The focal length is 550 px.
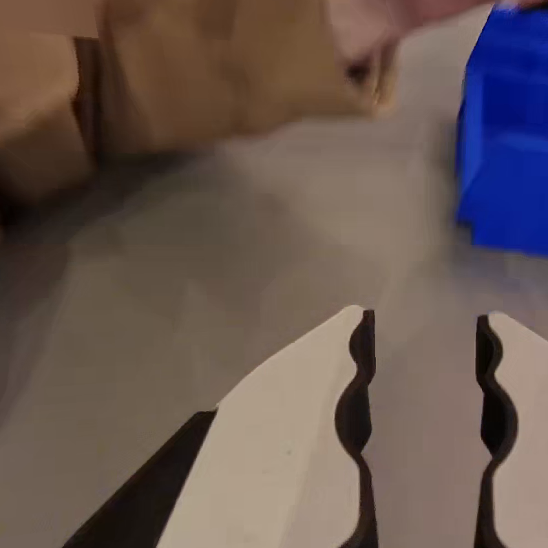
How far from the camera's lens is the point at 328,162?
1.626 ft

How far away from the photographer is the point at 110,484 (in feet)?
0.99

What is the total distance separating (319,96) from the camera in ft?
1.07

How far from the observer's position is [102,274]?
409mm

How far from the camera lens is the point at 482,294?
1.247 feet

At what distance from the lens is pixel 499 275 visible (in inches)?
15.46

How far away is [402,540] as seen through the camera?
0.26 meters

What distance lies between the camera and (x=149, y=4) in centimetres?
36.3
